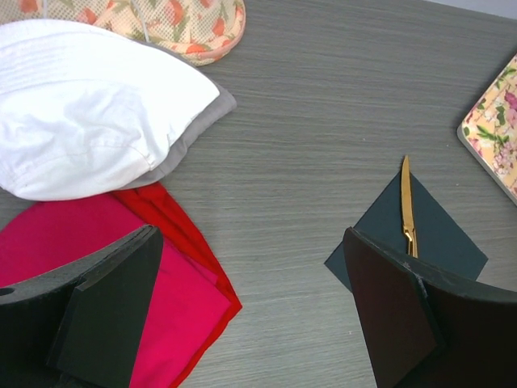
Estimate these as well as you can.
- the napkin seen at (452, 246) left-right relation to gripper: Right
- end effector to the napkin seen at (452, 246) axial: 15.7 centimetres
